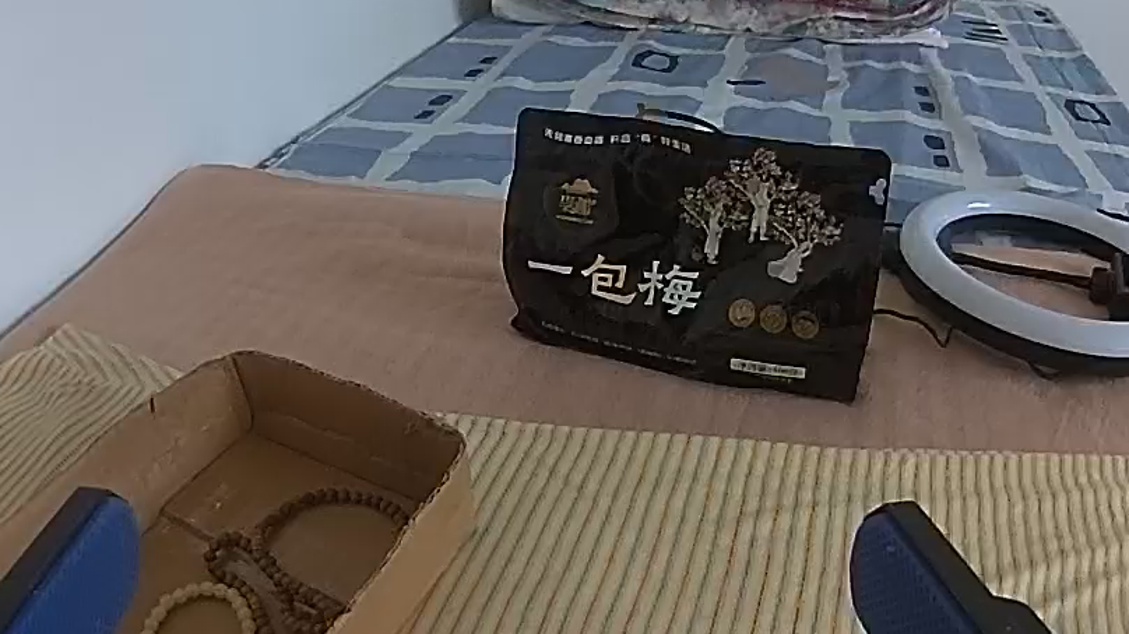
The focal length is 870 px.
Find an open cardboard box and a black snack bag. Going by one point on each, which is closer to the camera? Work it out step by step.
Open cardboard box: pixel (398, 569), depth ≈ 34.8 cm
Black snack bag: pixel (692, 275), depth ≈ 50.7 cm
Comparison: 34.8 < 50.7
Closer: open cardboard box
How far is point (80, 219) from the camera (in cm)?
70.0
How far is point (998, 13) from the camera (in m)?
1.281
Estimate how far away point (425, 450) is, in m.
0.418
